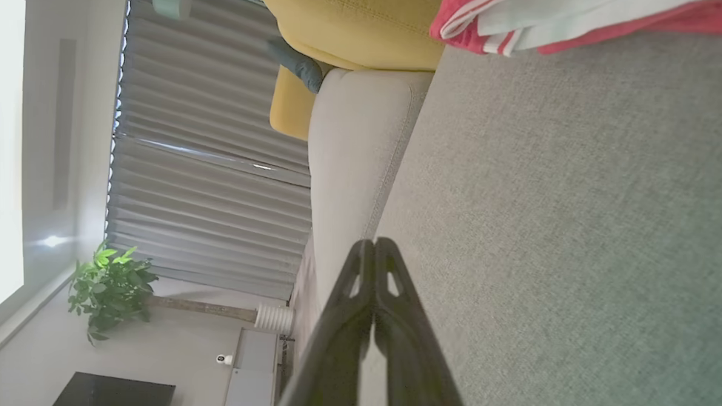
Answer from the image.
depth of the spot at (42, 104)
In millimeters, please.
2888 millimeters
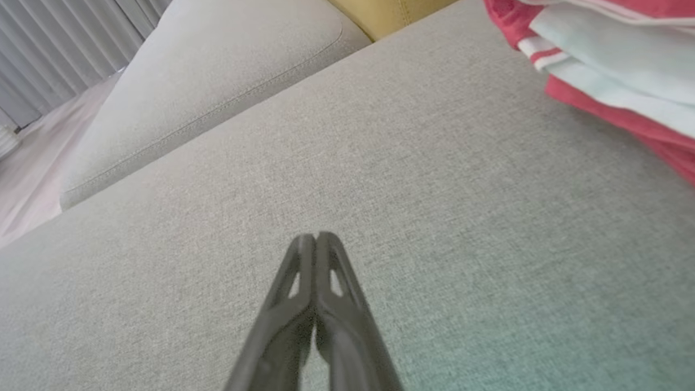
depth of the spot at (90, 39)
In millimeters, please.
3159 millimeters
